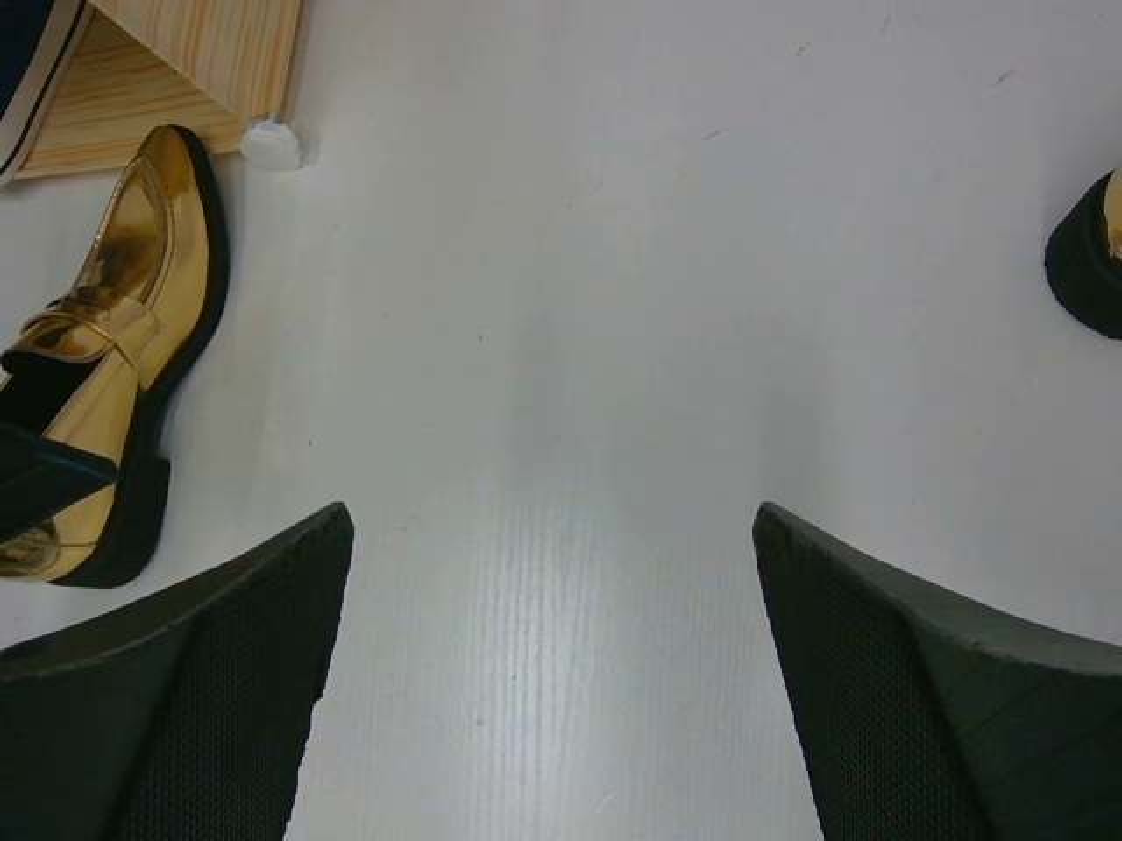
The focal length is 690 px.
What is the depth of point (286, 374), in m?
0.413
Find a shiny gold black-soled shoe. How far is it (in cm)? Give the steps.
Position in the image: (95, 367)
Opposite edges: (41, 579), (170, 126)
Apparent size = sqrt((170 - 41)**2 + (579 - 126)**2) = 471 px
Actual size ~ 28.2 cm
Distance = focal length * actual size / apparent size = 690 * 28.2 / 471 = 41.3 cm
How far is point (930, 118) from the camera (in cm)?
32.5
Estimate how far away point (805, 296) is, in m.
0.326
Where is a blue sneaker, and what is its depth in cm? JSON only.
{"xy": [41, 30], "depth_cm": 50.0}
